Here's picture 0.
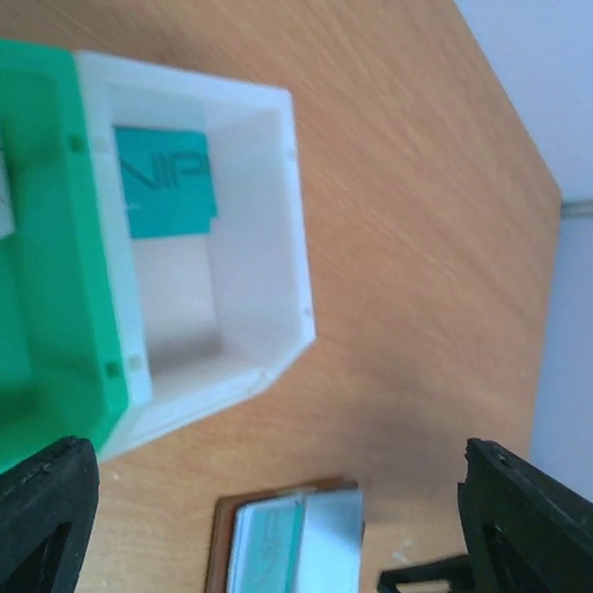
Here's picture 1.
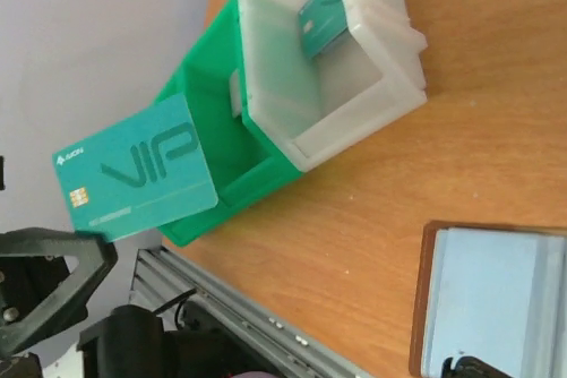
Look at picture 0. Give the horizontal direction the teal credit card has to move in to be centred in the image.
right

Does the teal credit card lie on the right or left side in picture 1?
left

